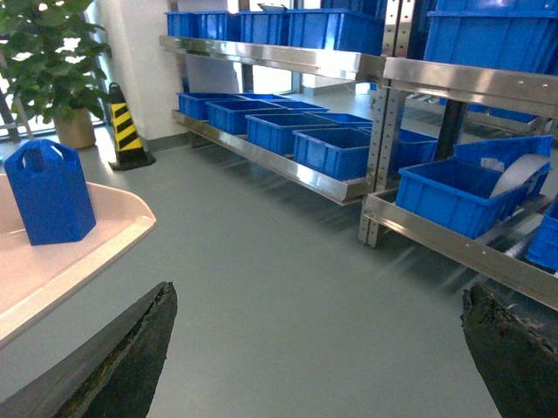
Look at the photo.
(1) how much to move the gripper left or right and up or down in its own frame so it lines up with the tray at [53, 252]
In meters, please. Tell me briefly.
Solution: The gripper should go 0.206m to the left and 0.102m down.
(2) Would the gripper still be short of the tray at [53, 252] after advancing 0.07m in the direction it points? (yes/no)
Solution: yes
